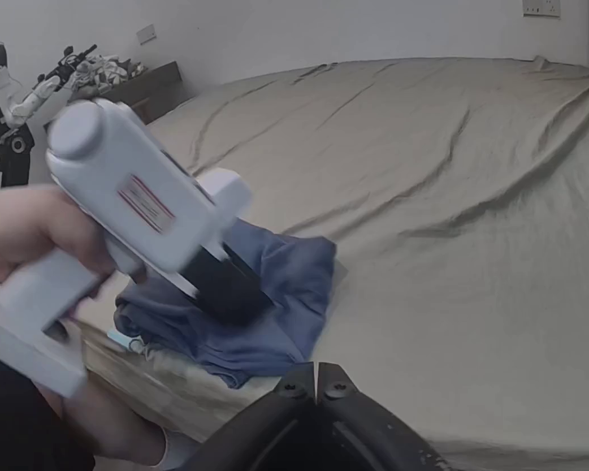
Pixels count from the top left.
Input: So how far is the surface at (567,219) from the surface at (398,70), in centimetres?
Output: They're about 97.1 centimetres apart.
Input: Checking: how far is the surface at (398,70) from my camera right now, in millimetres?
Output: 1060 millimetres from the camera.
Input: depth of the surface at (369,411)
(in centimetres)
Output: 7.5 centimetres from the camera.
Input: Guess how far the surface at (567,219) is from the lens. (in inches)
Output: Somewhere near 11.8 inches.
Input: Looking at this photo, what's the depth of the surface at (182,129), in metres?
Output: Maybe 1.071 metres.
